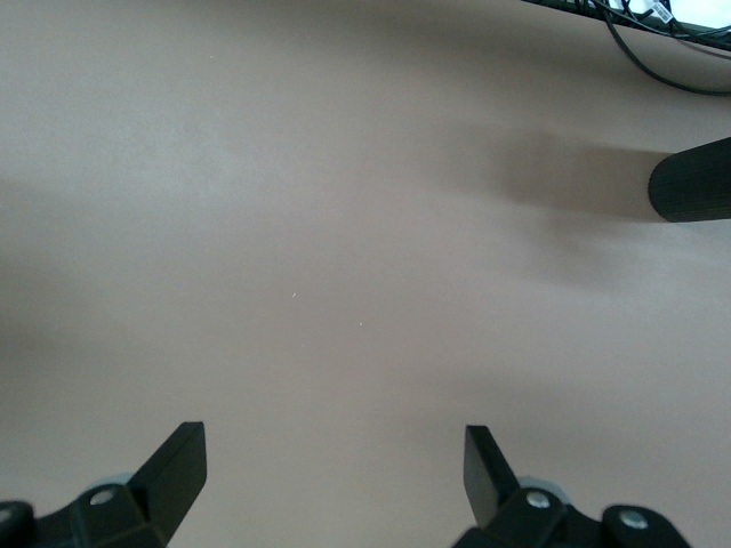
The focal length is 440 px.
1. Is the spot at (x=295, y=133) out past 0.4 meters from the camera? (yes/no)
yes
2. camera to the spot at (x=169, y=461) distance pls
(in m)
approx. 0.123 meters
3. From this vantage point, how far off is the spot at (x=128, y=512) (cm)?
approx. 10.3 centimeters
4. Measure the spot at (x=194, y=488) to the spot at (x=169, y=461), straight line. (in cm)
approx. 2.3 centimeters
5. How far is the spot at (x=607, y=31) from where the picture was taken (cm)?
approx. 59.1 centimeters
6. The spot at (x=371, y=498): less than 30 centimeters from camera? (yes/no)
no
